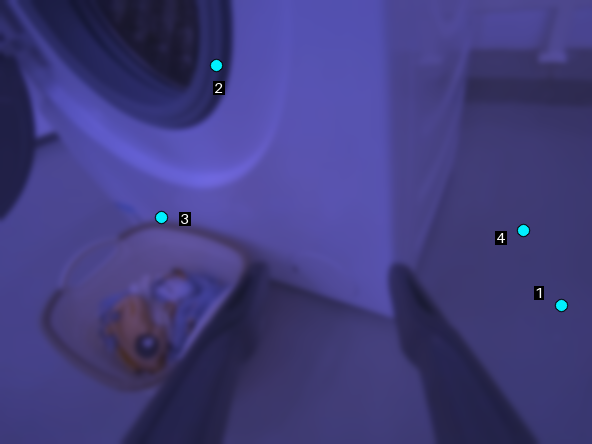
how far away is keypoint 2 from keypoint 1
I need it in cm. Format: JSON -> {"result_cm": 50.7}
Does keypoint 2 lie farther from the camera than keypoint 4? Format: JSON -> {"result": false}
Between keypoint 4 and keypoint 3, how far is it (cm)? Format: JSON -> {"result_cm": 61.1}
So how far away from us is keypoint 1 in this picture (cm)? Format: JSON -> {"result_cm": 37.4}
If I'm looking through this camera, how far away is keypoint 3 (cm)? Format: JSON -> {"result_cm": 53.5}
